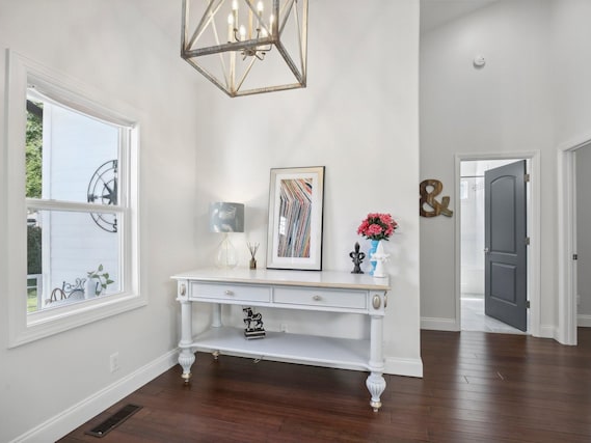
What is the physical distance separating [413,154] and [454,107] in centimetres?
187

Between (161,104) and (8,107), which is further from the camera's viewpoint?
(161,104)

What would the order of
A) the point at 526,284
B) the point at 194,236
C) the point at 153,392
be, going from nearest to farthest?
the point at 153,392 < the point at 194,236 < the point at 526,284

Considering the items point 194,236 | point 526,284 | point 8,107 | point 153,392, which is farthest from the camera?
point 526,284

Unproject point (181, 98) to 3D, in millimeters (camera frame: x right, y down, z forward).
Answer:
(-1078, -1168, 3214)

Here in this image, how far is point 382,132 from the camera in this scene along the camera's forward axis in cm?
293

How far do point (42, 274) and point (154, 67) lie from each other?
6.01ft

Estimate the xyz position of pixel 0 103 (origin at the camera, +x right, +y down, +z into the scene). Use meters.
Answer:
(-1.49, -0.60, 1.74)

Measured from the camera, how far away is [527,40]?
395 cm

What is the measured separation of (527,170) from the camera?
404cm

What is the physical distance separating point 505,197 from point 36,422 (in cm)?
506

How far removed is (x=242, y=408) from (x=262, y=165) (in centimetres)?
206

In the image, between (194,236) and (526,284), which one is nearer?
(194,236)

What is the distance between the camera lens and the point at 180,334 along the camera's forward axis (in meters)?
3.19

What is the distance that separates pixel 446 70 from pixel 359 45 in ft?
5.99

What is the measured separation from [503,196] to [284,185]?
3.11 meters

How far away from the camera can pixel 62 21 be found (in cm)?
207

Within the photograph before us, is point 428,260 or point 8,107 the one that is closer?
point 8,107

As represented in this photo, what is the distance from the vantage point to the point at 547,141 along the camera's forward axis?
3888 millimetres

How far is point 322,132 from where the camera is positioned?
3.09m

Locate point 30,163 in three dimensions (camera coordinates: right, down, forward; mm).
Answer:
(-1512, -332, 1958)

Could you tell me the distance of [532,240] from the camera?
3.92m

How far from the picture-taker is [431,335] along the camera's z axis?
3954 mm
